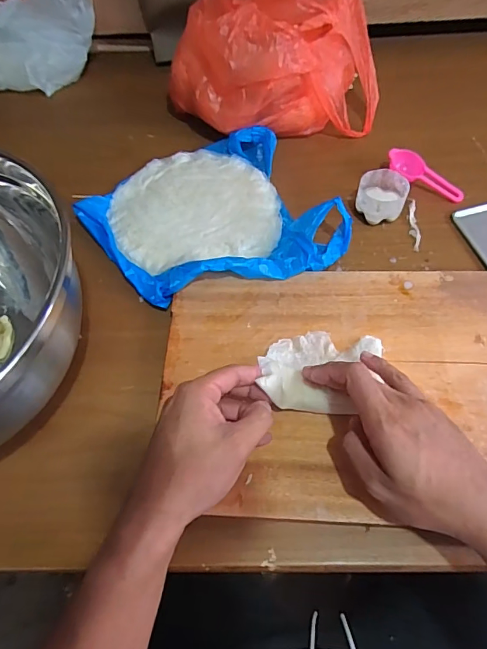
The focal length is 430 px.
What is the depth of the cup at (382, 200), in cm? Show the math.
Opposite edges: (378, 168), (378, 224)
True span: about 6.7 cm
Span in pixels = 224 - 168 = 56 px
Depth = focal length * true span / span in pixels = 430 * 6.7 / 56 = 51.4 cm
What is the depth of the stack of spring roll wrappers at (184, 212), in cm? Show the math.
Opposite edges: (107, 212), (281, 212)
True span: about 22.1 cm
Span in pixels = 281 - 107 = 174 px
Depth = focal length * true span / span in pixels = 430 * 22.1 / 174 = 54.6 cm
